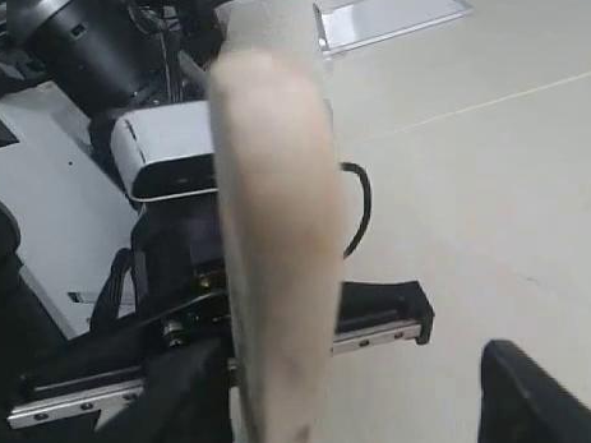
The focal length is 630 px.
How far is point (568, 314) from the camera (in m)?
0.443
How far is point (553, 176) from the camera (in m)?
0.602
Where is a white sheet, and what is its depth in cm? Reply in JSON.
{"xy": [392, 12], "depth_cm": 137.0}
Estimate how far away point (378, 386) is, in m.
0.431
